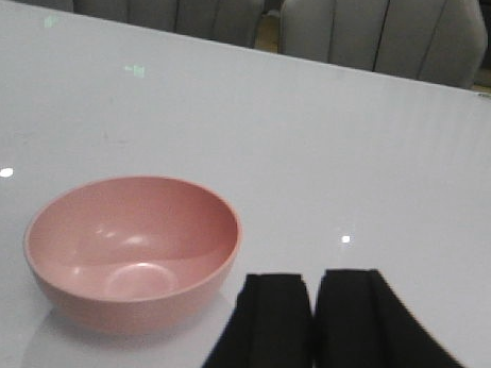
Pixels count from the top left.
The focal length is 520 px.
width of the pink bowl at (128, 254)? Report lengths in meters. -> That'd be about 0.130 m.
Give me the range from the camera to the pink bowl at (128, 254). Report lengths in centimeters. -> Roughly 39.1 cm from the viewpoint.
